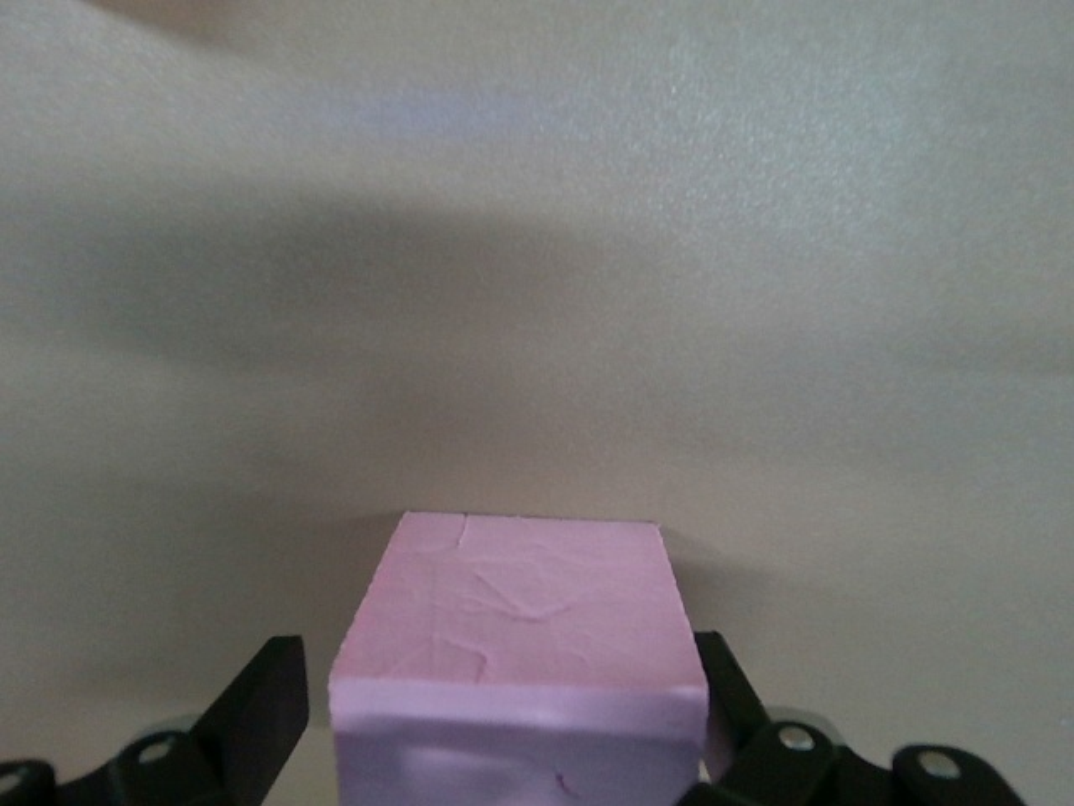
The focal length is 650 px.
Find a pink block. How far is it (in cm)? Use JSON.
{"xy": [516, 667], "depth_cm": 11.0}
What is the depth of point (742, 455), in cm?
15.5
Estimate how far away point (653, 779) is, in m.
0.11
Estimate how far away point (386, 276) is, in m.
0.14
